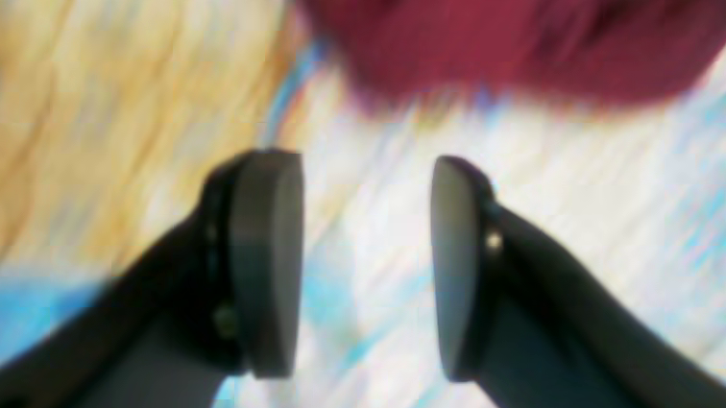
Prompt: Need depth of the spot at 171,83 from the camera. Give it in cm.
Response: 16.0

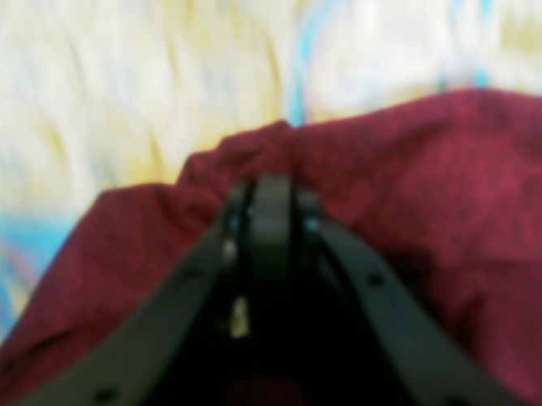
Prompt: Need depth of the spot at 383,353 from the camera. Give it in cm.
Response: 6.6

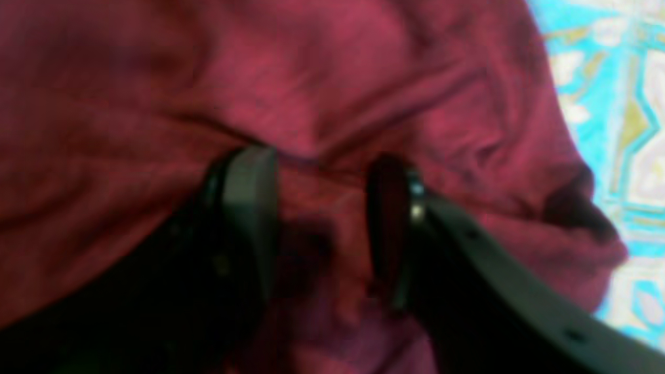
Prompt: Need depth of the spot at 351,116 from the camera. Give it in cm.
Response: 10.9

